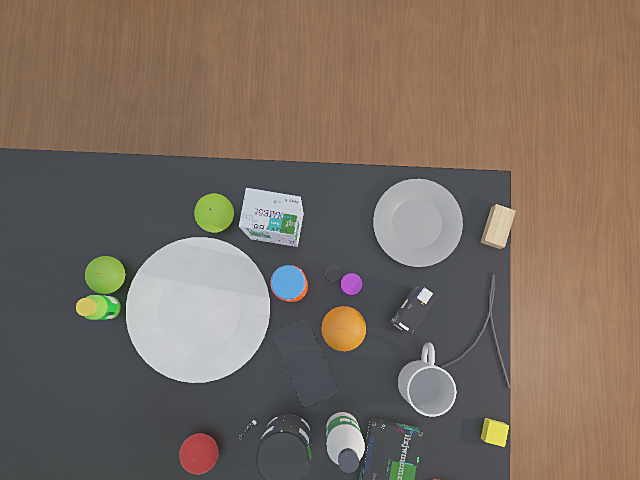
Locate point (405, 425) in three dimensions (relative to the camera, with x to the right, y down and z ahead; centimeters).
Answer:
(15.5, 33.6, 102.3)

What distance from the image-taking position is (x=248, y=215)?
92.0 centimetres

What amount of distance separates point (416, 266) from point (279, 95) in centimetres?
97.3

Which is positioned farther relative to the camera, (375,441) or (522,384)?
(522,384)

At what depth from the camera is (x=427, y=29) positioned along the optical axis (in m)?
1.849

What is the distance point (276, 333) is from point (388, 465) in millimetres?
304

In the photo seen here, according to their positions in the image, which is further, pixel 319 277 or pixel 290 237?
pixel 319 277

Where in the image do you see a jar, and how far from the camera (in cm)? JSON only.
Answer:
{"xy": [284, 449], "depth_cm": 87.9}

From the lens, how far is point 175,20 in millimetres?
1853

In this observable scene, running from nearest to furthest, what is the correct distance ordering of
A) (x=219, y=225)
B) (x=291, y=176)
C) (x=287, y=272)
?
1. (x=287, y=272)
2. (x=219, y=225)
3. (x=291, y=176)

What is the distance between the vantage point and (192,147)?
70.77 inches

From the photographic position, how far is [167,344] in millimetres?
1045

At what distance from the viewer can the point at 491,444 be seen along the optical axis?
102.8 centimetres

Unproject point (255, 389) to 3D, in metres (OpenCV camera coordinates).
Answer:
(-0.119, 0.276, 1.041)

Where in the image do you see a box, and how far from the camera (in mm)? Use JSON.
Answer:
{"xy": [271, 217], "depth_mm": 920}

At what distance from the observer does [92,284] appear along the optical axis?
3.309 feet

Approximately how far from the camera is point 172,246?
3.480 feet

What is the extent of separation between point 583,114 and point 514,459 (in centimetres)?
109.6

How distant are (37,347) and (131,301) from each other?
0.643 feet
